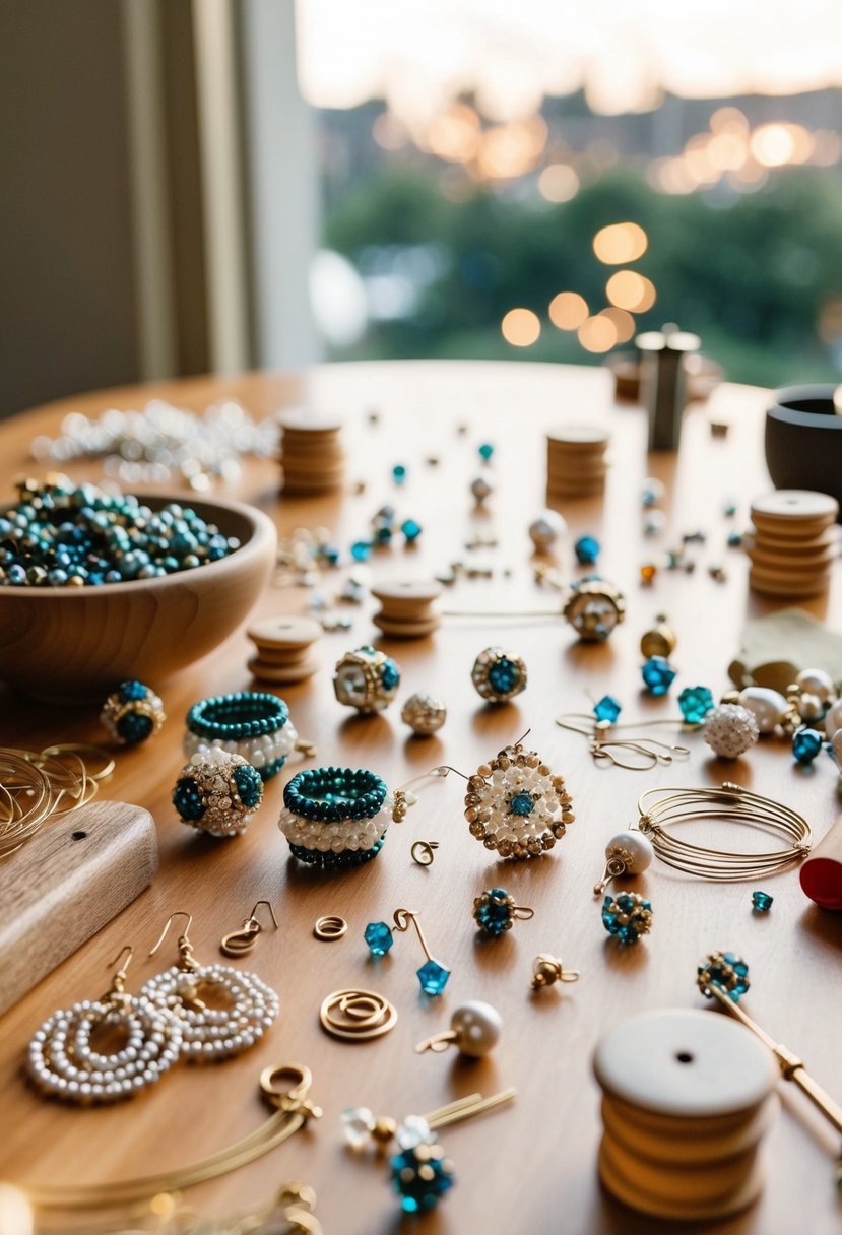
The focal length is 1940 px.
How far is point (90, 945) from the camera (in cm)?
47.9
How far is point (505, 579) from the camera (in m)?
0.735
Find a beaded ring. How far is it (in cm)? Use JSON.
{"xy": [244, 729], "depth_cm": 54.8}
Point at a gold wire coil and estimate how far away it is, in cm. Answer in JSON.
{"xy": [728, 811], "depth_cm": 53.7}
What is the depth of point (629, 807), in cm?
53.9
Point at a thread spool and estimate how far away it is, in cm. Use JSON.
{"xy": [683, 1113], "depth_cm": 38.8}
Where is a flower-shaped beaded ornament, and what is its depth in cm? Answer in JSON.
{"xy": [517, 804], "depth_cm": 51.0}
